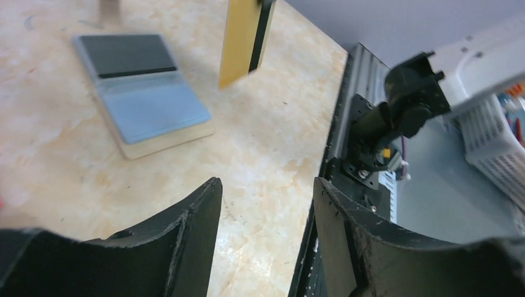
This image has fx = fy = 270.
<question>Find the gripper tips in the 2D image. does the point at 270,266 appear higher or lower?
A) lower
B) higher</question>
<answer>A)</answer>
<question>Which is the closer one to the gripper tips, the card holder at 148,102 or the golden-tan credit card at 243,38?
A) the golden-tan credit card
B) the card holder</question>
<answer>A)</answer>
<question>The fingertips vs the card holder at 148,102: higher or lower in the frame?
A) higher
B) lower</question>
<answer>B)</answer>
